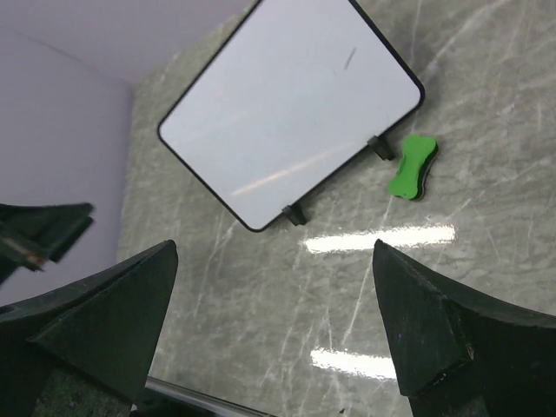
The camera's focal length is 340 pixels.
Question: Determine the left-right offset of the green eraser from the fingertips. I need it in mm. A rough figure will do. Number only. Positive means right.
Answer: 153

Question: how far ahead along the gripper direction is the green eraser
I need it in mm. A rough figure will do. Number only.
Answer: 211

